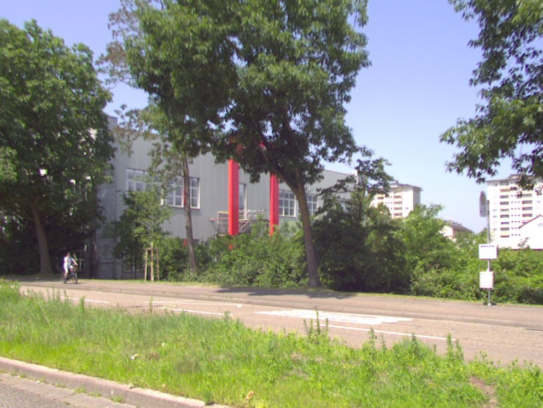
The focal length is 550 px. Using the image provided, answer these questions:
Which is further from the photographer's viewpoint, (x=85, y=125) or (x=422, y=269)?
(x=85, y=125)

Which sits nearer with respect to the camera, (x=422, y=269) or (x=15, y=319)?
(x=15, y=319)

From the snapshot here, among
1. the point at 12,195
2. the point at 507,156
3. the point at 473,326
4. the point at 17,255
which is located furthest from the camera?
the point at 17,255

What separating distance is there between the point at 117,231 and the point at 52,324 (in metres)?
35.7

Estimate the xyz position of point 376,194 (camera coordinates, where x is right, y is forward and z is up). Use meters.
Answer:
(4.51, 23.37, 0.36)

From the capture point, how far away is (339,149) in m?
21.5

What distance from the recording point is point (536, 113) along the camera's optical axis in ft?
47.0

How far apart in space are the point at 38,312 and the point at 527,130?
40.4 ft

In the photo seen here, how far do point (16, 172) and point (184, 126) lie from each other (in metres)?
17.5

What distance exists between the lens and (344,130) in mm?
19103

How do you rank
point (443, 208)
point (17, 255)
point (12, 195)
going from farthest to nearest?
point (17, 255)
point (12, 195)
point (443, 208)

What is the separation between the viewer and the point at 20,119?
107ft

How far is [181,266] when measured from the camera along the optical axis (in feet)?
126

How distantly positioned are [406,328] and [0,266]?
3814 cm

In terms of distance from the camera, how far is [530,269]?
1167 inches

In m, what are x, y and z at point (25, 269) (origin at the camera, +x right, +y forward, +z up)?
(-18.82, 41.73, -4.92)

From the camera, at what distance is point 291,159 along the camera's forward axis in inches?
813

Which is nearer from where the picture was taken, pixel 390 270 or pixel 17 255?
pixel 390 270

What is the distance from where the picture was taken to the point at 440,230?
30161mm

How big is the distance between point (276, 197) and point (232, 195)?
650cm

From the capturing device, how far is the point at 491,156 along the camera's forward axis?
1576 centimetres

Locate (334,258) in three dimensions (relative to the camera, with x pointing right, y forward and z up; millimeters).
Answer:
(2835, 24408, -2380)

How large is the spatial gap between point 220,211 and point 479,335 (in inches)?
1859
